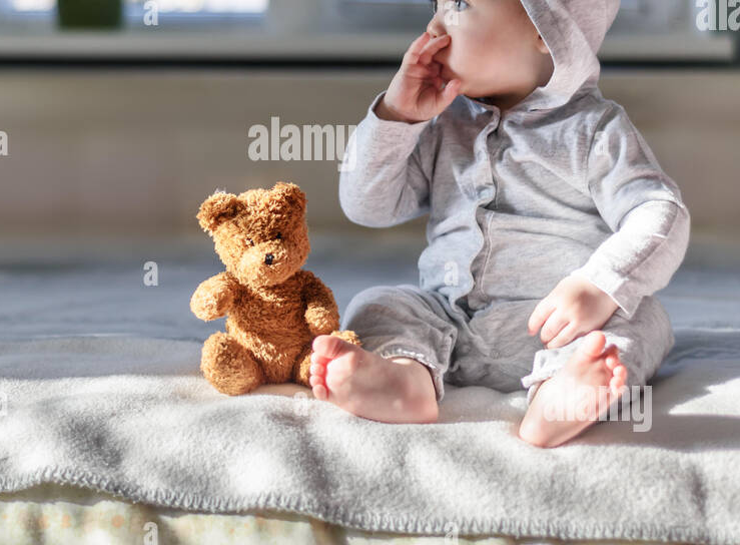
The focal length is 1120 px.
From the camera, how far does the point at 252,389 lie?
1088mm

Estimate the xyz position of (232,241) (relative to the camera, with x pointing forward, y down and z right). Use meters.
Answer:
(1.08, -0.03, -0.13)

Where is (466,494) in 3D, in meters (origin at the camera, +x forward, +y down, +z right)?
(0.90, 0.17, 0.07)

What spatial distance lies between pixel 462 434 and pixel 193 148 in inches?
45.4

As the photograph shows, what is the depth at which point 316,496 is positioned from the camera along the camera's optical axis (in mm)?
892

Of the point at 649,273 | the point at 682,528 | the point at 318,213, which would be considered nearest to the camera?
the point at 682,528

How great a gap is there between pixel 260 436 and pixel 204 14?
1.59m

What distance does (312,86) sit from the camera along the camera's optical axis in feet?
6.56

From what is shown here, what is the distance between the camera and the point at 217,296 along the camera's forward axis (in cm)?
107

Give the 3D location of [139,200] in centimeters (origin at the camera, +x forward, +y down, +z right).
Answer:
(199, -13, -41)

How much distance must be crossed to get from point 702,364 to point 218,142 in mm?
1059

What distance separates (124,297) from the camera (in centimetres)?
161

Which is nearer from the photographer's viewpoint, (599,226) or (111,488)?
(111,488)

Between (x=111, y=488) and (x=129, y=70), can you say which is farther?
(x=129, y=70)

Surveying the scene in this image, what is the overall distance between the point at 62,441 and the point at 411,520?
29 cm

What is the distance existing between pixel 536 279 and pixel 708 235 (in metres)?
0.94

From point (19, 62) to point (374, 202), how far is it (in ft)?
3.98

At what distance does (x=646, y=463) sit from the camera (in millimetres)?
929

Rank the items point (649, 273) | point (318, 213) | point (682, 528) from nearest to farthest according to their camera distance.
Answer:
point (682, 528) < point (649, 273) < point (318, 213)

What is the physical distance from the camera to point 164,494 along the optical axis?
0.90 meters

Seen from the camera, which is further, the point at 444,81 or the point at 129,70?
the point at 129,70

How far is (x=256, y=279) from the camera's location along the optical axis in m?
1.06

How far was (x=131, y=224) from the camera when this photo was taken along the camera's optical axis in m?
1.99
